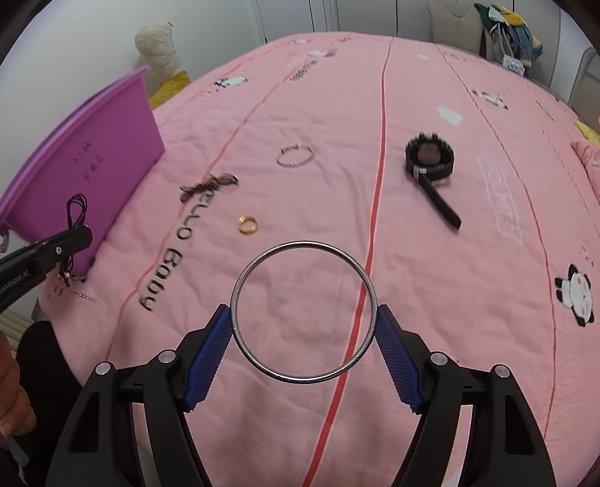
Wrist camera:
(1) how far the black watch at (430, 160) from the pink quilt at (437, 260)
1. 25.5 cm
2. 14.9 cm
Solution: 2
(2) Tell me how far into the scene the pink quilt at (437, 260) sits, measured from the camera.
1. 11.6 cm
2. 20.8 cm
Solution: 2
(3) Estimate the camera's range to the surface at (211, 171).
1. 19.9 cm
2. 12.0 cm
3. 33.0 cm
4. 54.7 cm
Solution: 3
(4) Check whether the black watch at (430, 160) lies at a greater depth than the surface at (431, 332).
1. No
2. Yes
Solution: 2
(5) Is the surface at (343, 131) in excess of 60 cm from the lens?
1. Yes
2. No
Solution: 2
